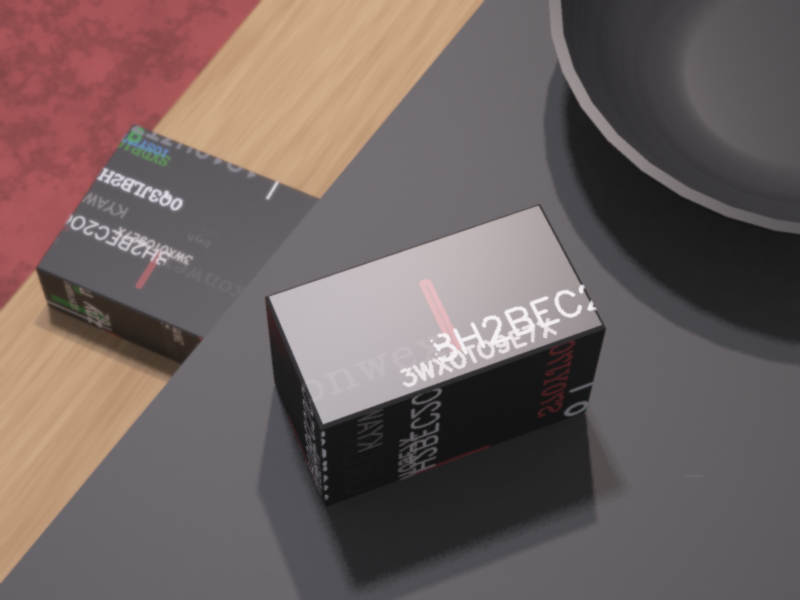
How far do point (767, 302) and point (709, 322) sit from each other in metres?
0.016

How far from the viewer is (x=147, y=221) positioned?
796 mm

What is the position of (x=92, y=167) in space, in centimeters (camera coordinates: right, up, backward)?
(-33.9, 14.6, -187.5)

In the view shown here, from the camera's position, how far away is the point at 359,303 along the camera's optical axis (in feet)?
1.219

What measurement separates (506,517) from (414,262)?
6.4 centimetres

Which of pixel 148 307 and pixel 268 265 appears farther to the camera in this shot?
pixel 148 307

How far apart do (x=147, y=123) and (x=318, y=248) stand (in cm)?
151.2

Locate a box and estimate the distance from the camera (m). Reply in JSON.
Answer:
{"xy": [433, 352], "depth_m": 0.366}

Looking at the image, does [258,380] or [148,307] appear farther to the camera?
[148,307]

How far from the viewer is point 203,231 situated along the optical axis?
0.794 m

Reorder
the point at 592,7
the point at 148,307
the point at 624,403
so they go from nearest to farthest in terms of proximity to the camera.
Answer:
the point at 624,403
the point at 592,7
the point at 148,307

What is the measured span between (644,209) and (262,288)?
0.100 metres

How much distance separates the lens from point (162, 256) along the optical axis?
78.7cm

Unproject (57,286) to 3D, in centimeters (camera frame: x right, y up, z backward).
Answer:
(-15.9, 0.6, -78.9)

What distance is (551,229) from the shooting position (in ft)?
1.253

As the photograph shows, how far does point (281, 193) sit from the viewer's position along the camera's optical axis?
805 mm

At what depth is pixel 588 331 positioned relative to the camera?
0.369 m

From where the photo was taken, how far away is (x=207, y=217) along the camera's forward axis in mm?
798
